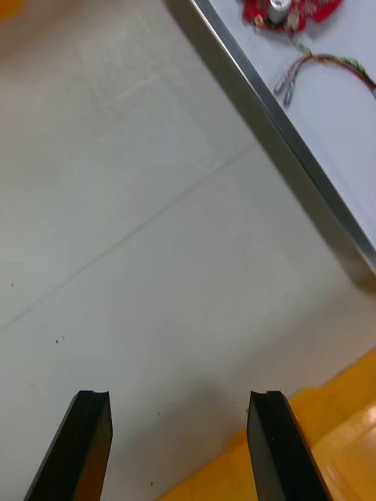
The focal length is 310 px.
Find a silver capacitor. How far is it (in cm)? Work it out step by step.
Position in the image: (281, 12)
Endpoints: (268, 12), (288, 12)
Apparent size = 288 − 268 = 20 px
True size ≈ 1.5 cm
Depth = focal length × true size / apparent size = 310 × 1.5 / 20 = 23.2 cm
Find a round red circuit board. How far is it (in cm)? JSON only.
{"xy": [298, 14], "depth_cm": 23.9}
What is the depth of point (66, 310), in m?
0.263
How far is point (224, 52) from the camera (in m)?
0.252
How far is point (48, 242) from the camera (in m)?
0.258
